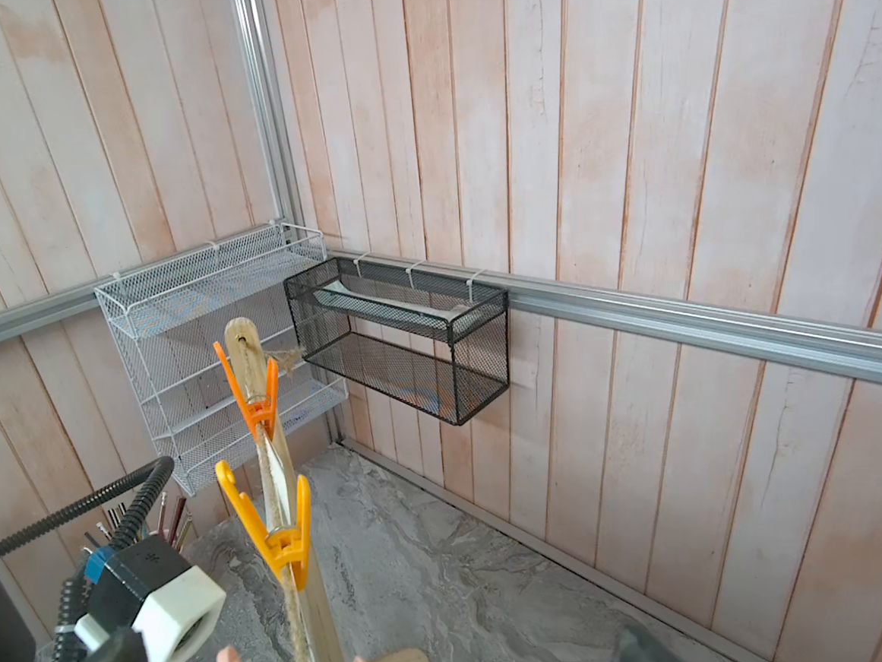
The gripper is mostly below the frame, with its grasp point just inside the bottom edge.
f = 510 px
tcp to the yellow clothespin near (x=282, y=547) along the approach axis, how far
roughly 11.7 centimetres
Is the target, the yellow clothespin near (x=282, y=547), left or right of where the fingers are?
left
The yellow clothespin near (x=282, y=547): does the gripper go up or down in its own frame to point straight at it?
down
